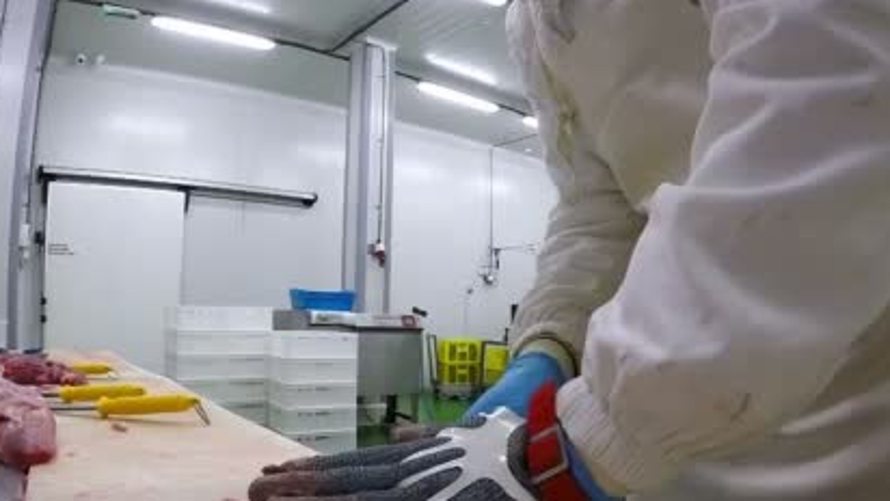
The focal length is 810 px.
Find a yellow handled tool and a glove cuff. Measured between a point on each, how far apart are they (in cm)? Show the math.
Yellow handled tool: at (145, 407), depth ≈ 105.9 cm
Glove cuff: at (558, 467), depth ≈ 51.2 cm
Offset in the image plane ≈ 42.3 cm
Depth offset = 105.9 - 51.2 = 54.7 cm
Straight-line distance = √(offset in the image plane² + depth offset²) = √(42.3² + 54.7²) = 69.1 cm
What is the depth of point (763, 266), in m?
0.428
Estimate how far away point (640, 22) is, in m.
0.608
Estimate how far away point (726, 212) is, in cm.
43.2
